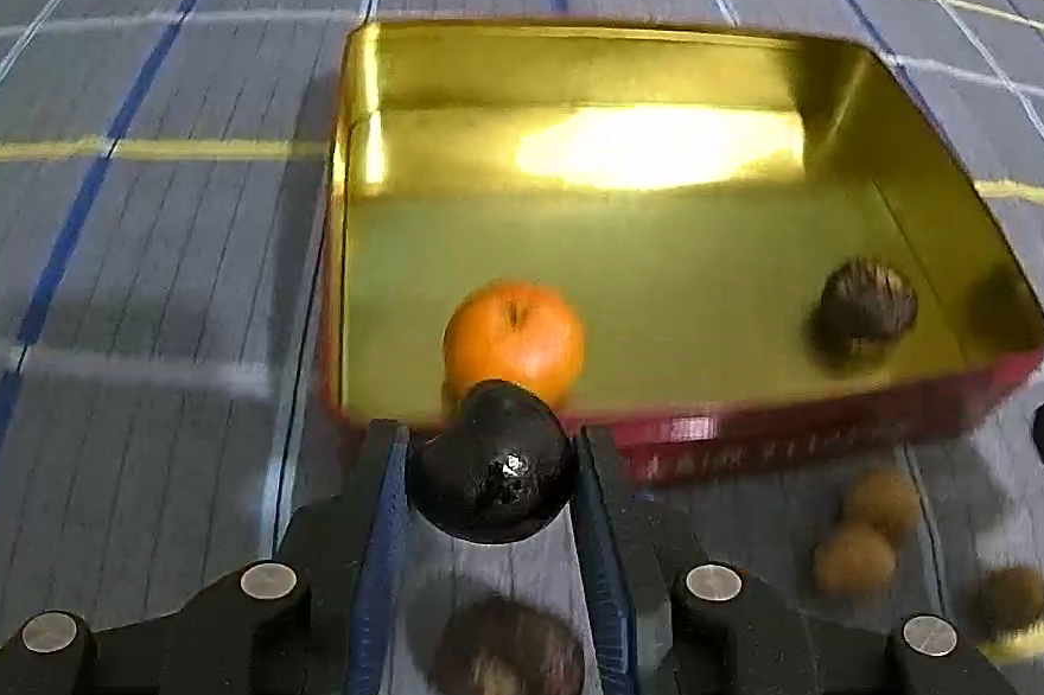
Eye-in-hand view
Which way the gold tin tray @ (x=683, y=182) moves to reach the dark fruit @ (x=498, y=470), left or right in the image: left.
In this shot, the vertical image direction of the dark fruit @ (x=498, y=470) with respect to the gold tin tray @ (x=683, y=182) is down.
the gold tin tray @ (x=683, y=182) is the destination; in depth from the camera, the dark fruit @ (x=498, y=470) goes farther
